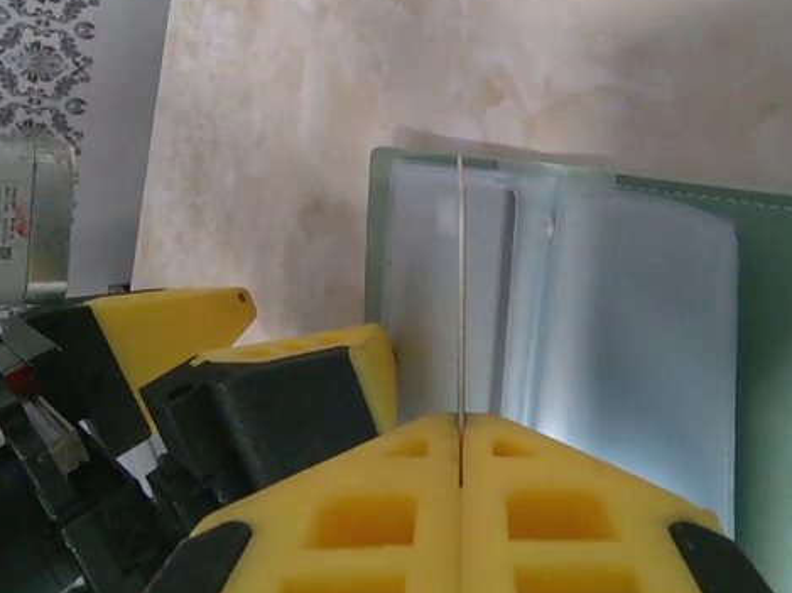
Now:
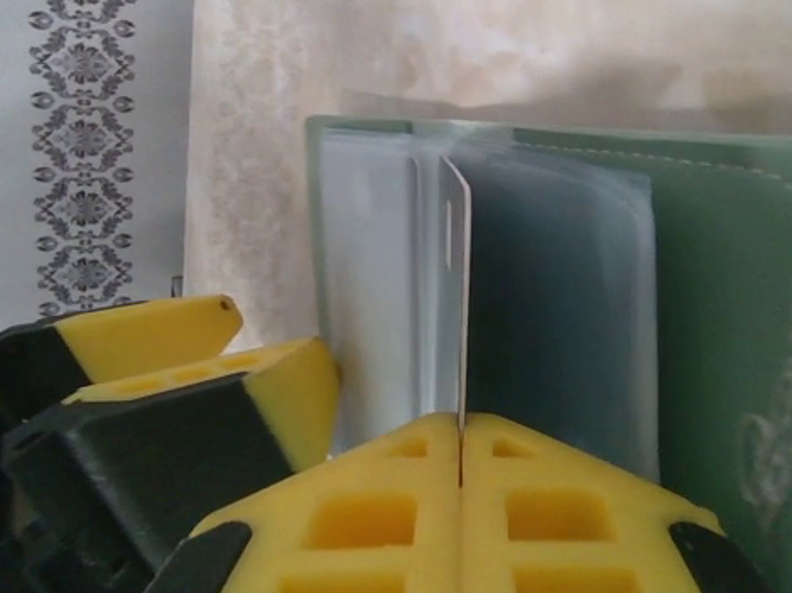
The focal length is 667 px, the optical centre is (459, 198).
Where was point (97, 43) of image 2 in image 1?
[54, 42]
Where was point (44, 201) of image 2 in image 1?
out of view
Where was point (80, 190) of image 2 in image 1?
hidden
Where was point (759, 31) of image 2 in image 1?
out of view
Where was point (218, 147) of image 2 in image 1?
[204, 154]
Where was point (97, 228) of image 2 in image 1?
hidden
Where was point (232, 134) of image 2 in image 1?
[228, 141]
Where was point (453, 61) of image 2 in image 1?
[547, 88]
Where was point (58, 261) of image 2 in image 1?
out of view
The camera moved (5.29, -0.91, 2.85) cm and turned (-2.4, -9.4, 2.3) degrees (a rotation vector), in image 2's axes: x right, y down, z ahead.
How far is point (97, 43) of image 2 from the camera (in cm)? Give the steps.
Same point in image 1: (54, 42)
Lens distortion: small
Without the rotation = (54, 42) rotated by (2.4, 9.4, -2.3) degrees = (182, 39)
Parallax in x = 182 - 97 = 85 px
Pixels from centre = 182 - 459 = -277 px
Depth = (focal length · move right - pixels from centre · move ahead) / parallax = (667 · 5.29 - (-277) · 2.85) / 85 = (3528.43 - (-789.45)) / 85 = 4317.88 / 85 = 50.8 cm
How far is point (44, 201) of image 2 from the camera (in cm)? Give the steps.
Same point in image 1: out of view, so can't triangulate
Depth ≈ 52.3 cm
